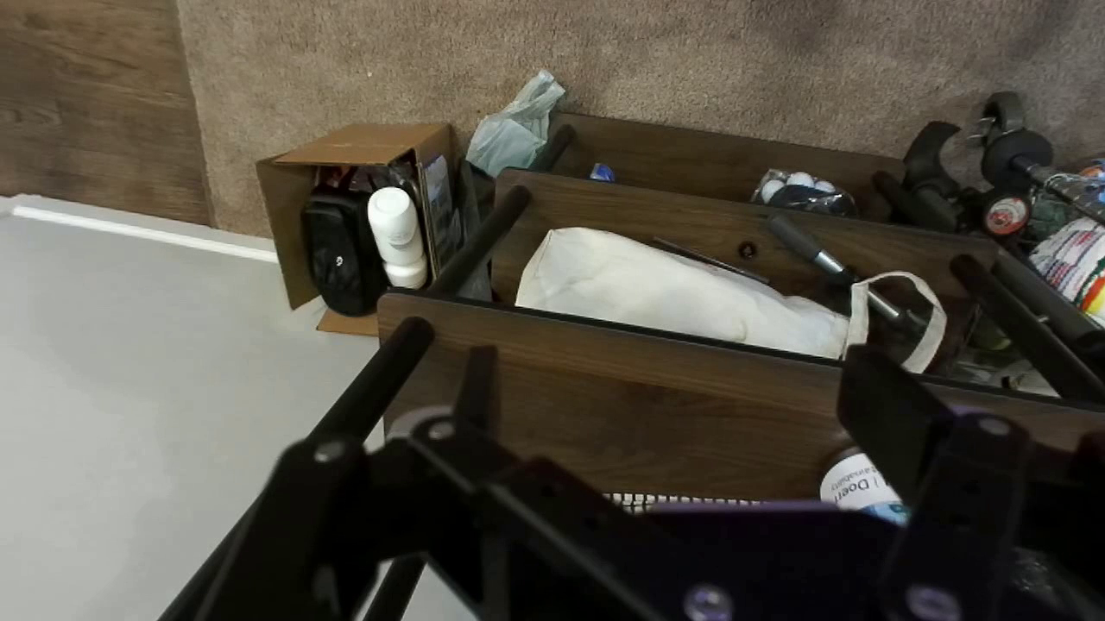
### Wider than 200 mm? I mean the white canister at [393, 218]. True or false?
false

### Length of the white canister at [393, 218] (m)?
roughly 0.13 m

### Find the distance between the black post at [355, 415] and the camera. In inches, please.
roughly 16 in

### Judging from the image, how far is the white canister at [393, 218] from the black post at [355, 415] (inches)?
roughly 26 in

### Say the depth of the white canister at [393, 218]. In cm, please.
roughly 100 cm

